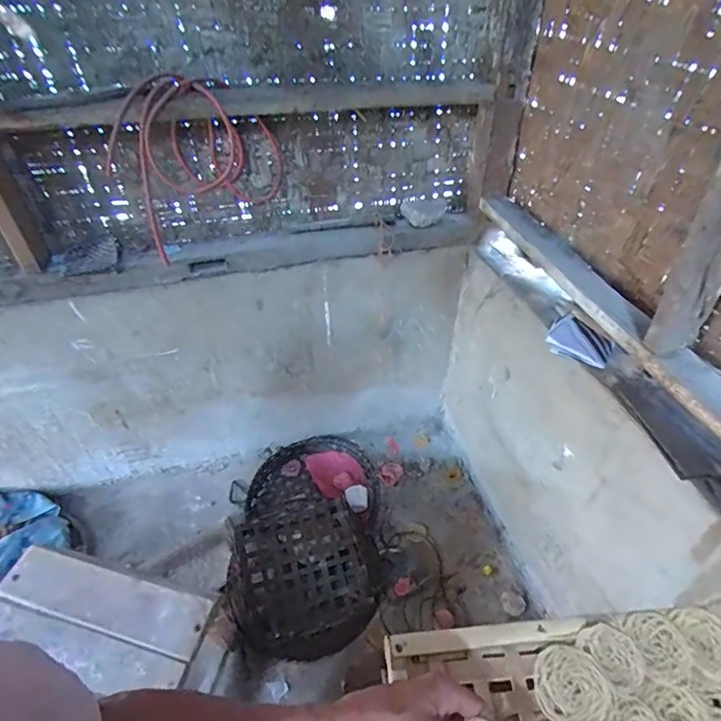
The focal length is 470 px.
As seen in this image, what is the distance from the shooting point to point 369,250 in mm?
1254

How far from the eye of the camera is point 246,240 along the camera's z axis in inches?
47.33

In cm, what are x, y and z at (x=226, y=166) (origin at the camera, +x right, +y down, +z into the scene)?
(-29.8, -43.2, 104.2)

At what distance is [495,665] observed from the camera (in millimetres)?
515

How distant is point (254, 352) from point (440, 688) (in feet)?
3.549

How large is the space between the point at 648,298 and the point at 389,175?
675 millimetres

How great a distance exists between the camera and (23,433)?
1298mm

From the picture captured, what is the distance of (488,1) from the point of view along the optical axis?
98.8 cm

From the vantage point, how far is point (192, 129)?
994mm

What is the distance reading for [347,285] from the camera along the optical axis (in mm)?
1298

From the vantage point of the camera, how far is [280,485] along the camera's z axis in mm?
1588

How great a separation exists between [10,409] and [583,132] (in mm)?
1537

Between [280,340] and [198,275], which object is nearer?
[198,275]

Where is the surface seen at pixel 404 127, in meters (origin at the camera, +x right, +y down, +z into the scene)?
(0.107, -0.566, 1.138)

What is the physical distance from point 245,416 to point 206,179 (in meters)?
0.735

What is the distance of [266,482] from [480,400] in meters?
0.759

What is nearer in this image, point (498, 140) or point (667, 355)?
point (667, 355)

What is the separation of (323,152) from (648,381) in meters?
0.879

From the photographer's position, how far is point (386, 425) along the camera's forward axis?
1.726 m

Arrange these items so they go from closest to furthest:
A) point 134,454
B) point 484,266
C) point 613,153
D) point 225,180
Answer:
point 613,153
point 225,180
point 484,266
point 134,454

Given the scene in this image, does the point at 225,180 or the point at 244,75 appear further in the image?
the point at 225,180

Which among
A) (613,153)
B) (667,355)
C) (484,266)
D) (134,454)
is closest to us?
(667,355)

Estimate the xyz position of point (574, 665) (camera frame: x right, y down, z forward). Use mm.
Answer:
(233, 332, 512)
